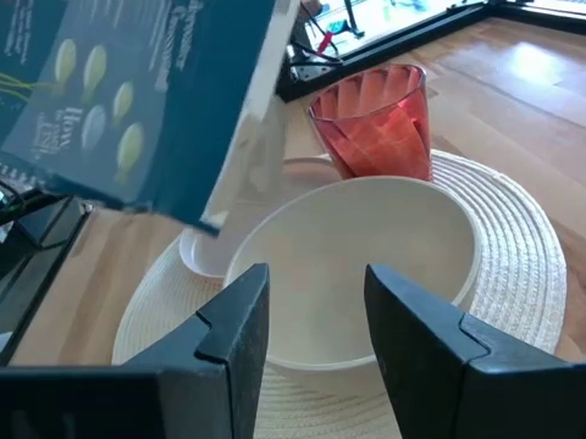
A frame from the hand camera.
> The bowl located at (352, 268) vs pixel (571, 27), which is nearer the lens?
the bowl located at (352, 268)
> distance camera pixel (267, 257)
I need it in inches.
11.0 inches
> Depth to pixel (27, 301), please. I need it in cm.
48.5 centimeters
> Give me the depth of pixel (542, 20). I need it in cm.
56.0 centimeters
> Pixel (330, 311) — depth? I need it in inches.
11.3 inches
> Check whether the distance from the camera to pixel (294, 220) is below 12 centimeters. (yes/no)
no
